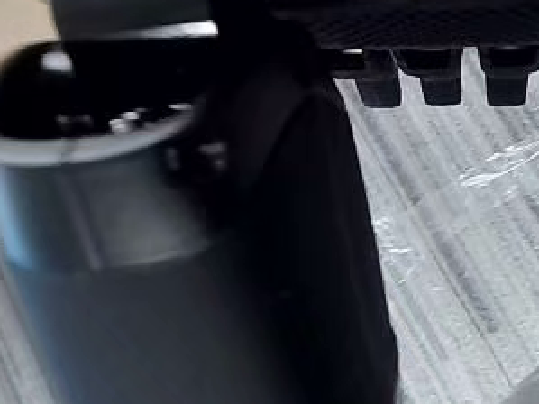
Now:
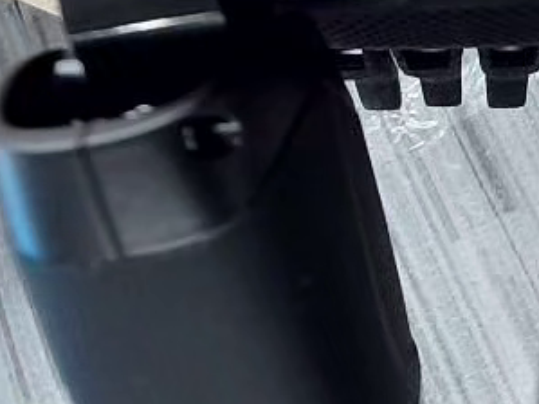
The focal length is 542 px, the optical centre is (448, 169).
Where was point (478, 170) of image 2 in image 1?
[459, 292]
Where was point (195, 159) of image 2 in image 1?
on the gripper
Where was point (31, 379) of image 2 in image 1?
out of view
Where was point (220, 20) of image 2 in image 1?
on the gripper
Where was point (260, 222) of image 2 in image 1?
on the gripper
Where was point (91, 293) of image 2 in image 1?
on the gripper
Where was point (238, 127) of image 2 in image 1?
on the gripper
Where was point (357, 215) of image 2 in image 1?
on the gripper
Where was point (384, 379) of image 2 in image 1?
on the gripper
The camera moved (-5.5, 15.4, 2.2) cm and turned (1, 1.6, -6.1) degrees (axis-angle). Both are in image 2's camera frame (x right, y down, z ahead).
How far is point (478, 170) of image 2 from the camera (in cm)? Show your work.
Same point in image 1: (459, 292)
Lens distortion: small
Without the rotation = (459, 292) rotated by (-1, -1.6, 6.1) degrees = (430, 302)
Disparity in y = 302 - 170 = 132 px
Pixels from centre = 302 - 169 = 133 px
Depth = (focal length * move down - pixels from centre * move ahead) / disparity = (542 * 15.4 - 133 * 2.2) / 132 = (8346.8 - 292.6) / 132 = 8054.2 / 132 = 61.0 cm
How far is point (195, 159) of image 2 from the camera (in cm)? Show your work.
Same point in image 1: it moves with the camera, so can't triangulate
Depth by eye ≈ 4.5 cm
